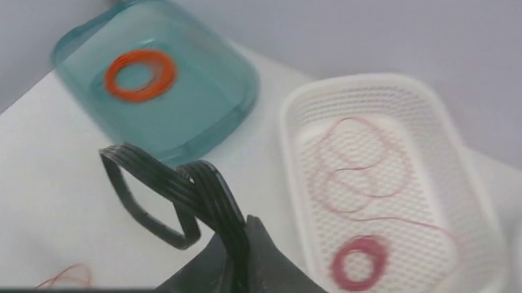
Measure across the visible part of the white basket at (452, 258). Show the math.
True size: about 24.4 cm
Opposite edges: (294, 208), (475, 177)
Apparent size = sqrt((475 - 294)^2 + (208 - 177)^2) = 184 px
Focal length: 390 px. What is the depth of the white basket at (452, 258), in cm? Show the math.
Depth = focal length * true size / apparent size = 390 * 24.4 / 184 = 51.7 cm
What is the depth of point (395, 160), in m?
0.62
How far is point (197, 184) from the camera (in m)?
0.12
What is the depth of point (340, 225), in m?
0.57
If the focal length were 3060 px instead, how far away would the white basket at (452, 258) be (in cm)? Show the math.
Depth = focal length * true size / apparent size = 3060 * 24.4 / 184 = 405.8 cm
